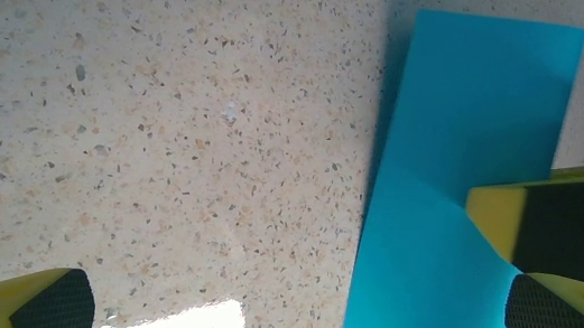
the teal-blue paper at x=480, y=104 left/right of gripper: right
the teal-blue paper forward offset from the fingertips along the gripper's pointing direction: 15 cm
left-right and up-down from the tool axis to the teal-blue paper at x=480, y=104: 10 cm right, 2 cm down
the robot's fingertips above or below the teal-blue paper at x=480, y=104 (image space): below
